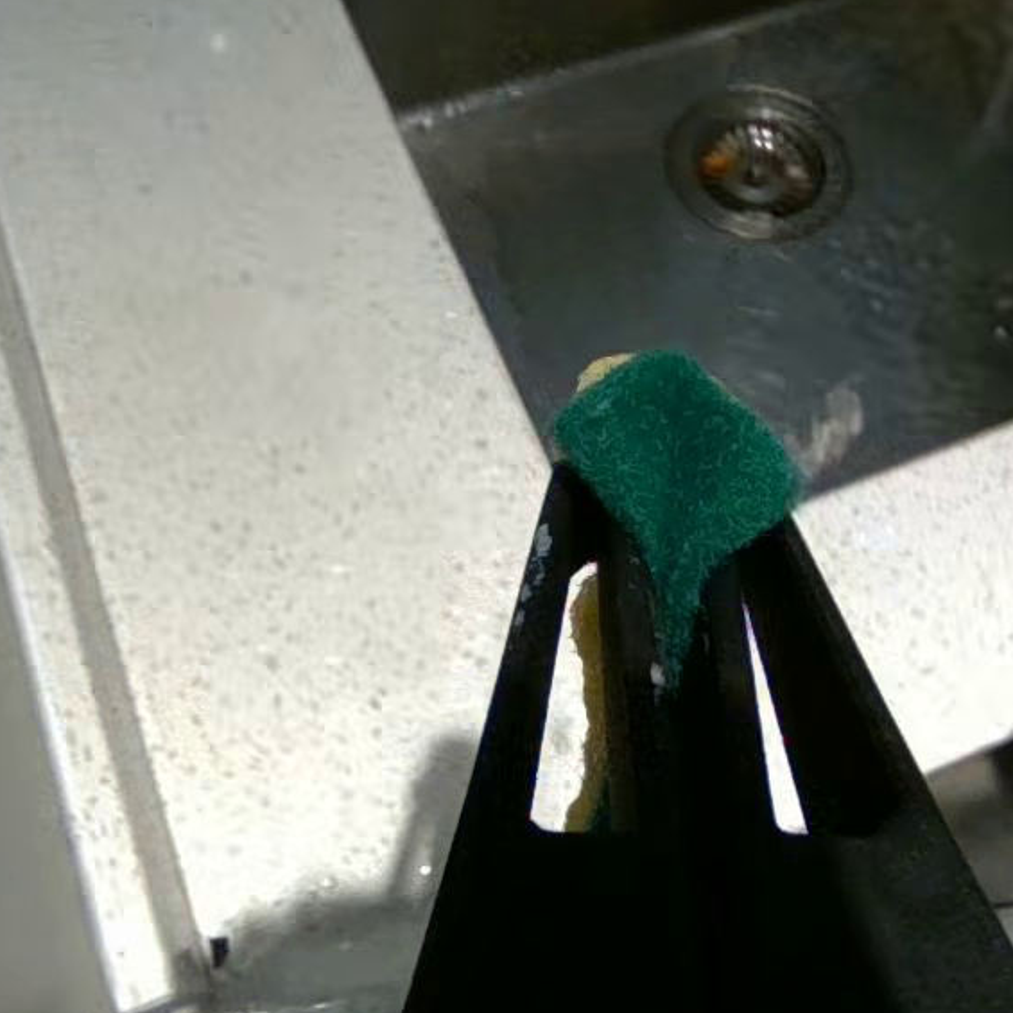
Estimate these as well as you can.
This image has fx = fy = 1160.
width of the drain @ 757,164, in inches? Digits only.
4.7
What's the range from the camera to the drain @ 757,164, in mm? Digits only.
756
